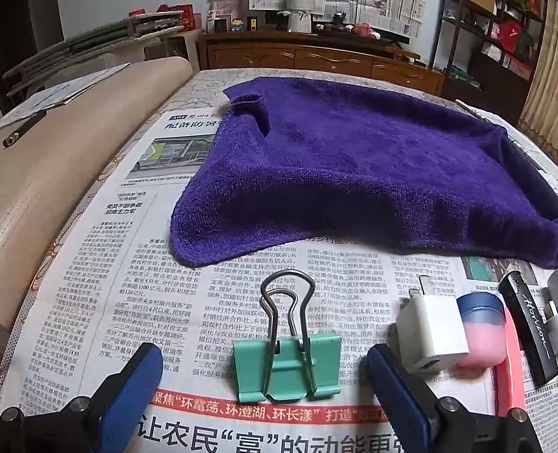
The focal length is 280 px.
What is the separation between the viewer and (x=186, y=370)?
10.3 centimetres

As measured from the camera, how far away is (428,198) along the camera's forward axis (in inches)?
5.55

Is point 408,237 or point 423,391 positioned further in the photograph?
point 408,237

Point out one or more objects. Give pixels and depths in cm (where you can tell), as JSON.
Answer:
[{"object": "black lighter", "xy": [530, 326]}, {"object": "tan roll", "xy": [19, 191]}, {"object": "green binder clip", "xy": [287, 370], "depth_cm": 9.6}, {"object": "blue lid", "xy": [479, 302], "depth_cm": 11.1}, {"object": "purple towel", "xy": [359, 169]}, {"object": "white charger", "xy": [431, 333], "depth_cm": 9.4}]

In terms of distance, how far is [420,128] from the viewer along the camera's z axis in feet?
0.97

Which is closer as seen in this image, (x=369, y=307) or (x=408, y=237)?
(x=369, y=307)

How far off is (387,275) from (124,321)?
0.14m

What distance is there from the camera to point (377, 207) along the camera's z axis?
0.475 feet

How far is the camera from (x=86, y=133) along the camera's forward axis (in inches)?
7.96

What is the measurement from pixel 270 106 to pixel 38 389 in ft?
0.97

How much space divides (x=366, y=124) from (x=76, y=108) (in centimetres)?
32.8

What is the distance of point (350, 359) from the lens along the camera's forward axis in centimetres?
11.0

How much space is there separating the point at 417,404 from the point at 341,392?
0.04m

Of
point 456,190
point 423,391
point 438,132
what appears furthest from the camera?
point 438,132

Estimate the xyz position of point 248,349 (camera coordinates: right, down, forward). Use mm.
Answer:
(-11, 45, 94)

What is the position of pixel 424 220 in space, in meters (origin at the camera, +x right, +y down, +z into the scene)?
(0.084, -0.006, 0.146)

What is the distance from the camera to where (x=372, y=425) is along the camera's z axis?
0.291 feet

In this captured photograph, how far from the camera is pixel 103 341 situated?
0.11 metres
